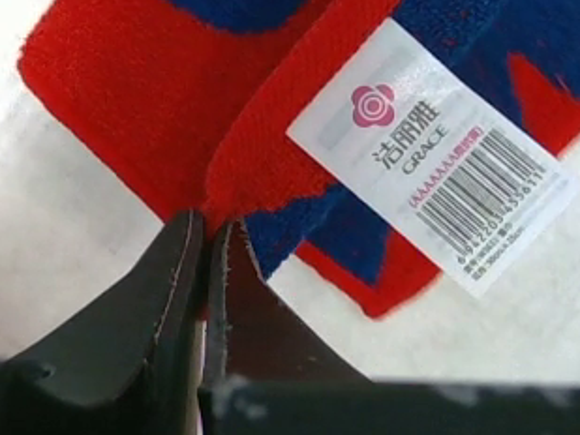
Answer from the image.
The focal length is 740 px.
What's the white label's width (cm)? 3.1 cm
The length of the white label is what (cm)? 5.1 cm
